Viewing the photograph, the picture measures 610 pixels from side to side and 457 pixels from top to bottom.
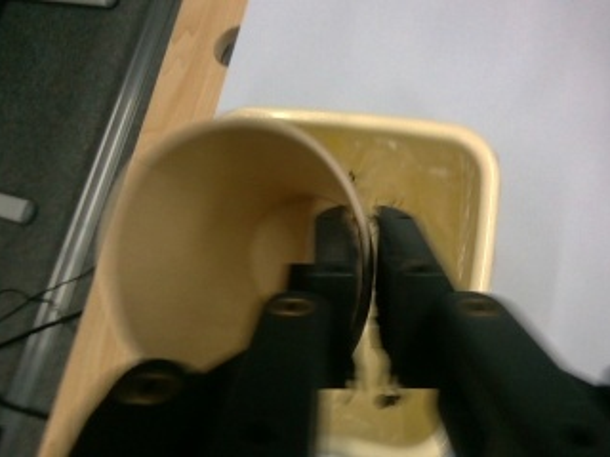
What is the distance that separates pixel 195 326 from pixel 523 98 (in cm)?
31.5

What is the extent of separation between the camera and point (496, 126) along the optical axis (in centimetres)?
33.1

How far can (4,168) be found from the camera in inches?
55.81

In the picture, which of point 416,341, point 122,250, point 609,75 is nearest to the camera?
point 416,341

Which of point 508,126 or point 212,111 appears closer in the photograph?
point 508,126

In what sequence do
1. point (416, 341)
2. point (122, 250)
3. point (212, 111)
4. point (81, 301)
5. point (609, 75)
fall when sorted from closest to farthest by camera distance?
point (416, 341) < point (122, 250) < point (609, 75) < point (212, 111) < point (81, 301)

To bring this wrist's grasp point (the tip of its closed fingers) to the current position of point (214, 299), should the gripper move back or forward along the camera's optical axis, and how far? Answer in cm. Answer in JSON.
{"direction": "forward", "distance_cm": 5.6}

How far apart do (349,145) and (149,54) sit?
4.418 ft

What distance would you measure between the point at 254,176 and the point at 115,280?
0.065 metres

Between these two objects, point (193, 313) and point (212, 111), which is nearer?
point (193, 313)

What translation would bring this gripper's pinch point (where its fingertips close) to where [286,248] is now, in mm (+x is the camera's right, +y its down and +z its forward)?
(-22, 2, 76)

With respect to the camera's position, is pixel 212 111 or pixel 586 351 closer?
pixel 586 351

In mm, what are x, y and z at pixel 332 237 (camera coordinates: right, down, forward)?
(7, 2, 97)

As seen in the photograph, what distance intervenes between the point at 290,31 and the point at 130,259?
34.4 centimetres

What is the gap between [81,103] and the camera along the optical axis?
54.76 inches

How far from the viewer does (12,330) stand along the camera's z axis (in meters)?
1.265

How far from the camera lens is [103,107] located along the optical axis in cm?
136.1

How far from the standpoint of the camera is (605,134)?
30.6 cm

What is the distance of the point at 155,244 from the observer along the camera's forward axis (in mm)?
146

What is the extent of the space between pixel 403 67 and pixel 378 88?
0.029 metres

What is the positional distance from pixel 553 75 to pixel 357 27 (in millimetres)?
177

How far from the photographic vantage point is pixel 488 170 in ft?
0.601

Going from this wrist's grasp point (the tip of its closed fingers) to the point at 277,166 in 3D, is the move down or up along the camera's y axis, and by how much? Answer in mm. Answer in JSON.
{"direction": "up", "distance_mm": 31}

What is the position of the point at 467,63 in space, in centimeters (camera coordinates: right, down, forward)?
(14.0, -14.2, 34.9)

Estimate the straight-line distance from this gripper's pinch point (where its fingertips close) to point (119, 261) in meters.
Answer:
0.072

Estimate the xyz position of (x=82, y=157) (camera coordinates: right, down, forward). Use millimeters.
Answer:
(-704, -227, 1339)

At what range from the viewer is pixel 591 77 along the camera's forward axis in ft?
1.042
